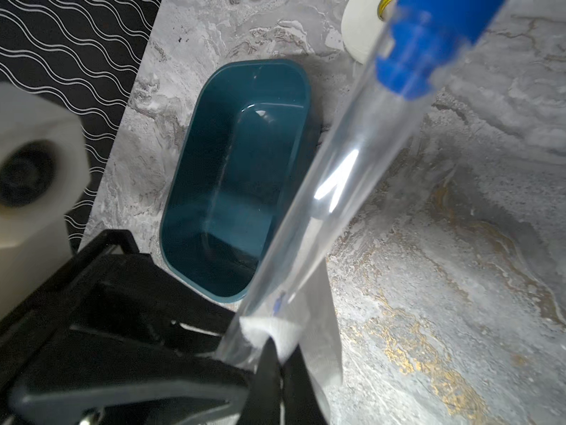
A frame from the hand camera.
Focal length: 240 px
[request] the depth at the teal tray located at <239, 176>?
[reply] 33.6 cm.
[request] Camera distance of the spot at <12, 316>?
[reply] 8.3 cm.
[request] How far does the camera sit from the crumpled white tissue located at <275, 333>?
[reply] 8.0 cm.
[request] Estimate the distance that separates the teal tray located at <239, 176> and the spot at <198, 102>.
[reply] 10.1 cm.
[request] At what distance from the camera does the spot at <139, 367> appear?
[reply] 8.2 cm.
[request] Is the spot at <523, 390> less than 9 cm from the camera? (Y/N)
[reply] N.
